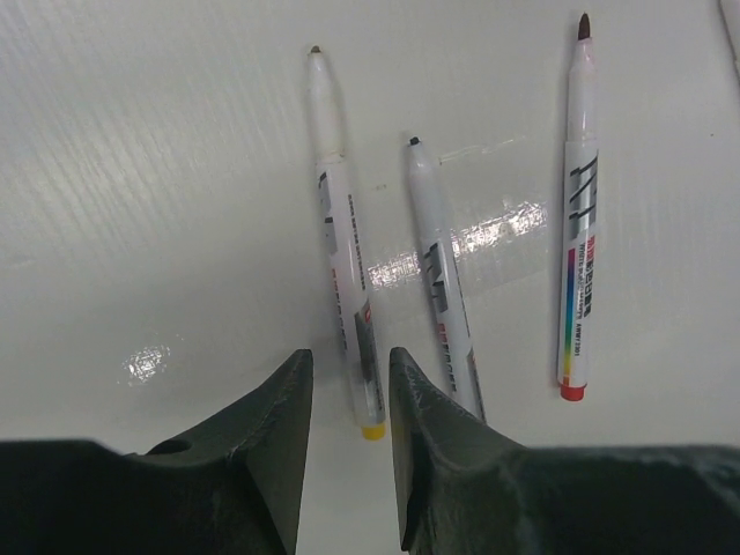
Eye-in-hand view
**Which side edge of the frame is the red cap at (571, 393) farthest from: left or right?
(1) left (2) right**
1

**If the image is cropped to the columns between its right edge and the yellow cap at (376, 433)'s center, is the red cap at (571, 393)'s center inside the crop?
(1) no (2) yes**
2

